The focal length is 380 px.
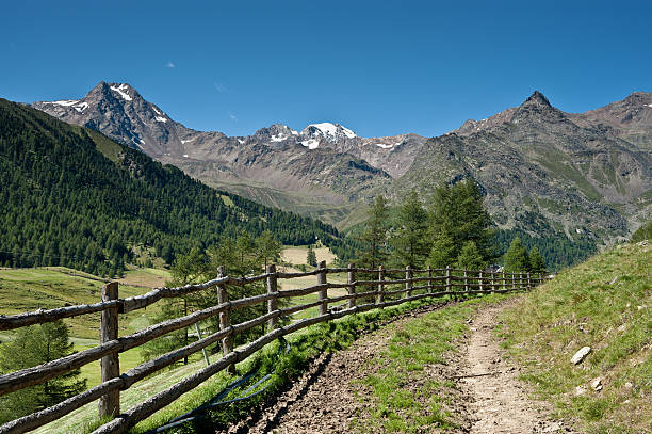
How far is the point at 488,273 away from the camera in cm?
3372

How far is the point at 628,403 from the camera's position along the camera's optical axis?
6.28 metres

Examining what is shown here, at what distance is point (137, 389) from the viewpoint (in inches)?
513

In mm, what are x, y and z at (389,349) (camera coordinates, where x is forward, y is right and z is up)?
(11945, 2011, -4192)

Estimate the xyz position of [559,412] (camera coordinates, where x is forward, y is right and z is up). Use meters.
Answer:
(7.04, 4.37, -3.65)

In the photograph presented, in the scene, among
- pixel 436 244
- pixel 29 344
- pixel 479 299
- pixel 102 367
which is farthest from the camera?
pixel 436 244

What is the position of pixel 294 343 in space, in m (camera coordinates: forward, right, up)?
(11.89, -0.99, -4.00)

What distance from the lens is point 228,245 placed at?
4038 cm

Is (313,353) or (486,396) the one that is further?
(313,353)

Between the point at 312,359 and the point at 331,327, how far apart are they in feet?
10.0

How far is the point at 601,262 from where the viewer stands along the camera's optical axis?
16.8 m

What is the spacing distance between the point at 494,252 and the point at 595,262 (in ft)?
102

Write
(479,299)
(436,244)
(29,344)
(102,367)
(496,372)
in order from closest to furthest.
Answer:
(102,367)
(496,372)
(479,299)
(29,344)
(436,244)

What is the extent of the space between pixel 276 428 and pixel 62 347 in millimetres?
34969

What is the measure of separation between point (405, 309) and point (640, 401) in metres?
14.3

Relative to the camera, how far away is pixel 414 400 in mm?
8164

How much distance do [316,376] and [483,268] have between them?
38461mm

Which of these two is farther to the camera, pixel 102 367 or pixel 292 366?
pixel 292 366

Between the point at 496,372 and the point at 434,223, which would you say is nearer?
the point at 496,372

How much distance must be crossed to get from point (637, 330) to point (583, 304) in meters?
3.25

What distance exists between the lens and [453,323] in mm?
16781

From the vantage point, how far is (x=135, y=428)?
6340mm

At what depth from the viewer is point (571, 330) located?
1020cm
